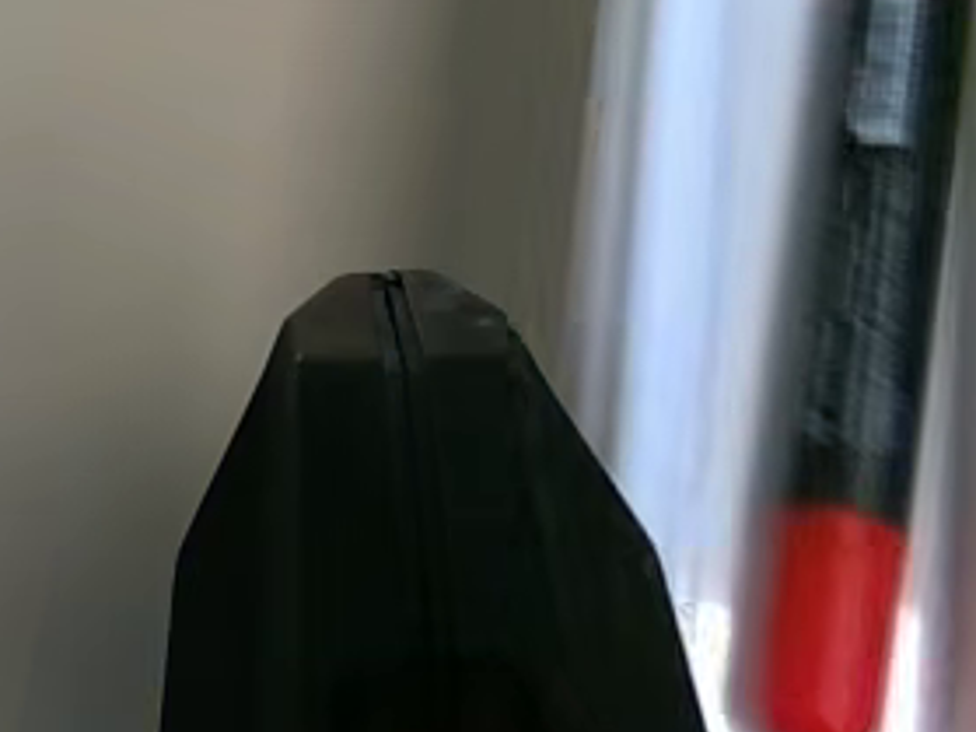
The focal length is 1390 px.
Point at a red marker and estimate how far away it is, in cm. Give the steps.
Location: (848, 502)
Opposite edges: (811, 336), (929, 350)
Size in the image = sqrt((929 - 811)^2 + (350 - 336)^2) = 119 px
True size ≈ 1.7 cm
Distance from the camera = focal length * true size / size in the image = 1390 * 1.7 / 119 = 19.9 cm
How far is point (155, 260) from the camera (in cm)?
21.3
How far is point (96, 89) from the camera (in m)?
0.222
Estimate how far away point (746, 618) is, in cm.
18.9
